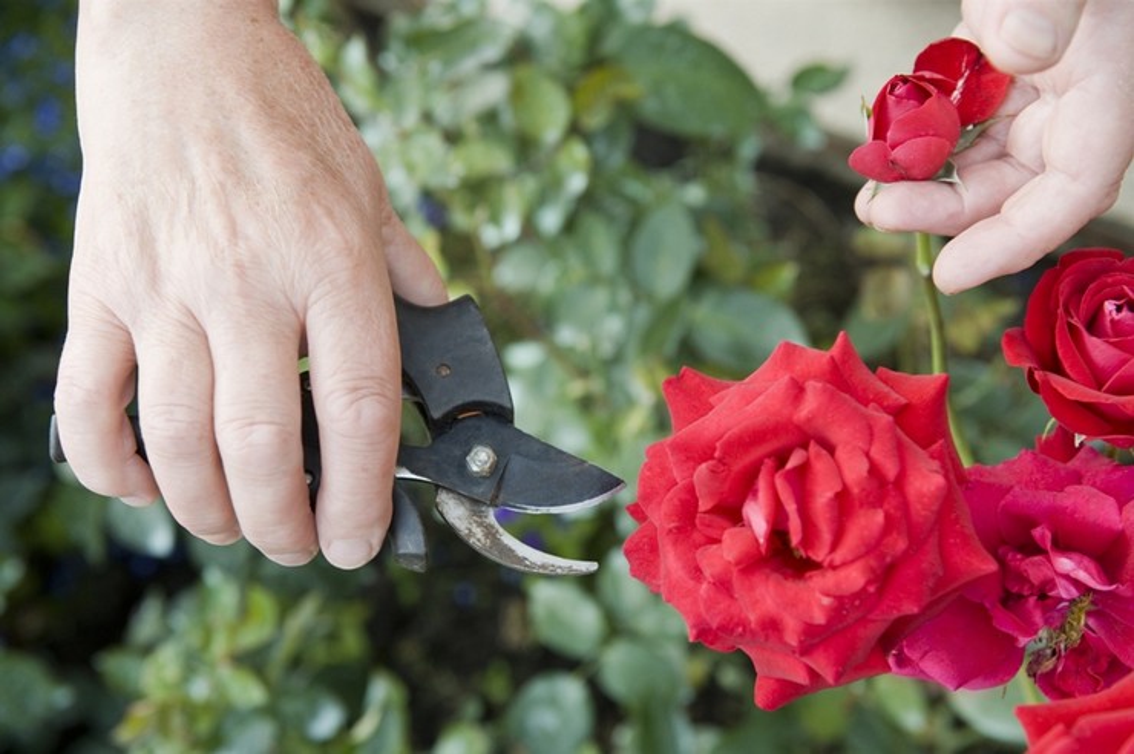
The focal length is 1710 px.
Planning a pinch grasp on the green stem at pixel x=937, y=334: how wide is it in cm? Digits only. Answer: 0.4
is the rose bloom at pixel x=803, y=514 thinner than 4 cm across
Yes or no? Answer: no
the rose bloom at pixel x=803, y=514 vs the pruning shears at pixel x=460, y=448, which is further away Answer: pruning shears
